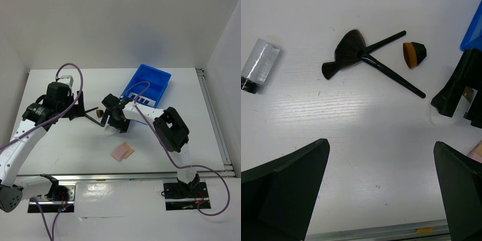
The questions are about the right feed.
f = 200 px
Prompt: Give me the depth of the black cap near <248, 85>.
Response: Somewhere near 32.4 cm.

Prompt: Checking alignment with the black cap near <248, 85>: does the arm go left or right?
Response: left

